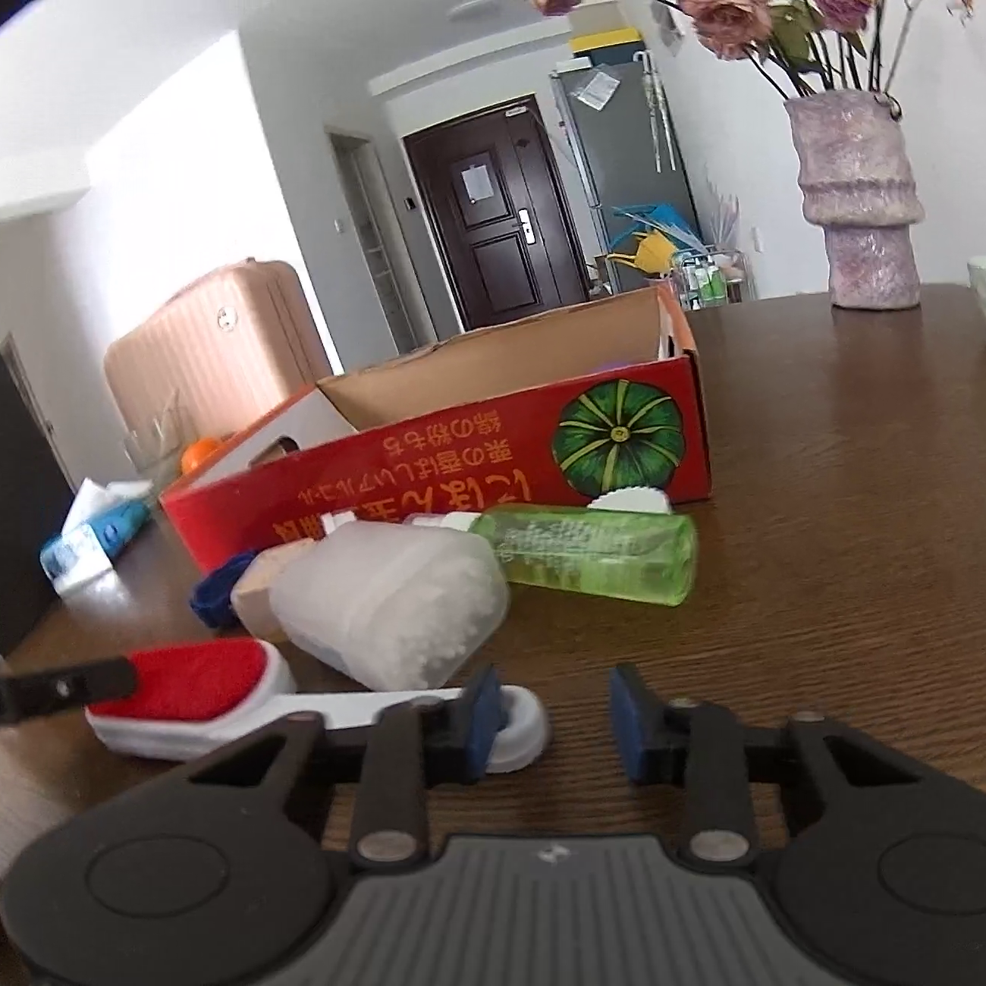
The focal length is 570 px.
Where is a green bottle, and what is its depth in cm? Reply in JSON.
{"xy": [593, 558], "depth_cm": 20.0}
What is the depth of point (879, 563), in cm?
18.8
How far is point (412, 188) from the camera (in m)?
3.939
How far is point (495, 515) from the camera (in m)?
0.226
